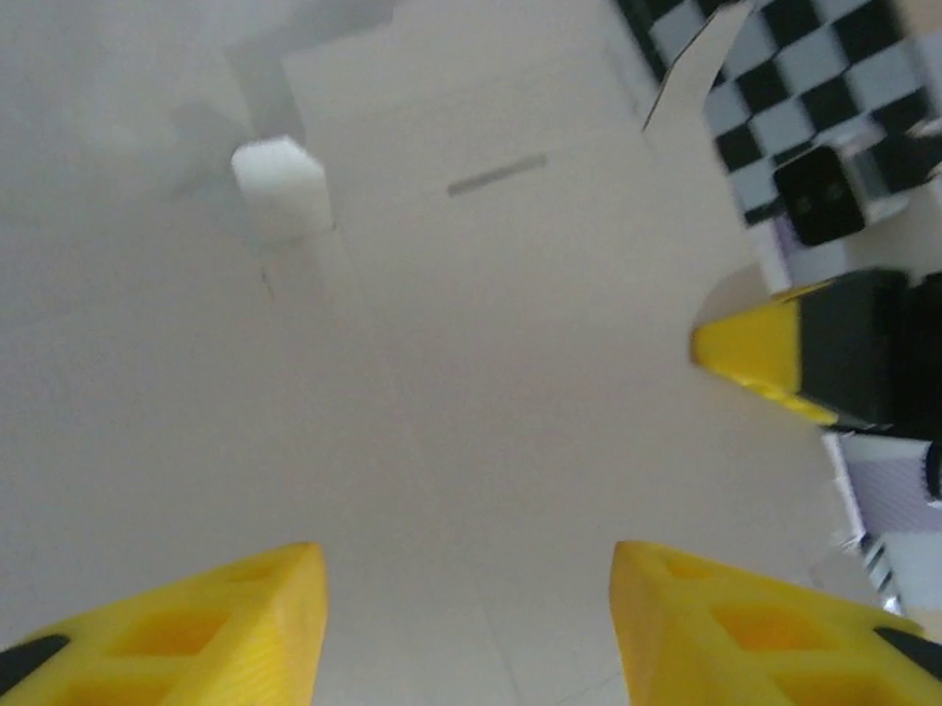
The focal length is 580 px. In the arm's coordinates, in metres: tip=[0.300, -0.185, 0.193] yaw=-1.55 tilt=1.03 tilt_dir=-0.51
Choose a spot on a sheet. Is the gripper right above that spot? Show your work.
Sheet: pixel (486, 369)
Going straight down, the gripper lands at: (176, 578)
Offset right in the image ≈ 0.073 m
Offset up in the image ≈ 0.073 m
Image right, in the arm's axes = (cos(yaw), sin(yaw)) = (cos(-1.55), sin(-1.55)) = (0.021, -1.000)
Image up, in the arm's axes = (-sin(yaw), cos(yaw)) = (1.000, 0.021)
Move = offset right * image right + offset up * image up = 0.073 * (0.021, -1.000) + 0.073 * (1.000, 0.021) = (0.075, -0.071) m
New position = tip + move = (0.300, -0.185) + (0.075, -0.071) = (0.375, -0.256) m
Length of the move = sqrt(0.075^2 + (-0.071)^2) = 0.103 m
Lined up (within 0.02 m)? 0.103 >= 0.02, so no
